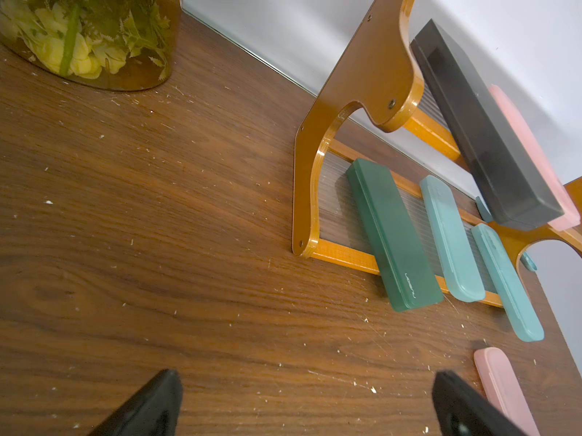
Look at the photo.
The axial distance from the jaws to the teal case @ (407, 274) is 16.8 centimetres.
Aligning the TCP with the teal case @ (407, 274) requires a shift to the right.
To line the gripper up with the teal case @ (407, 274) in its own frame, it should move 10.6 centimetres to the right and 7.5 centimetres down.
